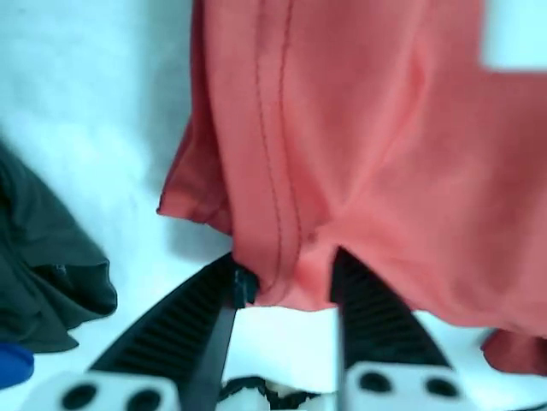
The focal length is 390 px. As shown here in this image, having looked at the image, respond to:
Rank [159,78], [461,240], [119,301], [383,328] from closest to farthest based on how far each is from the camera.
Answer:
[383,328] < [159,78] < [461,240] < [119,301]

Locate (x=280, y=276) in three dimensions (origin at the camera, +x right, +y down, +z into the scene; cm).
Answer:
(0.3, 2.4, 13.1)

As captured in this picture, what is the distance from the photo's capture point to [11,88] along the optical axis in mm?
119

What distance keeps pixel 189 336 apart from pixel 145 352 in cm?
1.1

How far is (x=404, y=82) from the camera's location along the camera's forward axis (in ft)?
0.374

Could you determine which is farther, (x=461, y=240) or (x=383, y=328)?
(x=461, y=240)

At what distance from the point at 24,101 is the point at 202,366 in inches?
3.90

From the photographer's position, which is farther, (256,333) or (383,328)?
(256,333)

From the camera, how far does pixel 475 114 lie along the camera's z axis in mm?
125

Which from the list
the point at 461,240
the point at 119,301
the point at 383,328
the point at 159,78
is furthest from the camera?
the point at 119,301

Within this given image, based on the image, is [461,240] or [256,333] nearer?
[461,240]

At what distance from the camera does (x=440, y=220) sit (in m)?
0.144

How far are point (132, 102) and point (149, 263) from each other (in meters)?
0.078

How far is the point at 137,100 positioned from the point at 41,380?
0.700 ft

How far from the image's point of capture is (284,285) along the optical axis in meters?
0.134

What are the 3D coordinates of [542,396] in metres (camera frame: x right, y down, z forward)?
(0.203, 0.144, 0.288)

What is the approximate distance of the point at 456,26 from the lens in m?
0.109

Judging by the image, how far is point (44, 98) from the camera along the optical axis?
121 millimetres

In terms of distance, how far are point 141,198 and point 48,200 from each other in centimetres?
3.1

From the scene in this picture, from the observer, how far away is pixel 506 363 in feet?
0.745

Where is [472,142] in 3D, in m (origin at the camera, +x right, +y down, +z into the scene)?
(0.067, -0.021, 0.130)

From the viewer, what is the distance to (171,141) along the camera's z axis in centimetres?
13.2

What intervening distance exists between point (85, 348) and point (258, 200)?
0.164 meters
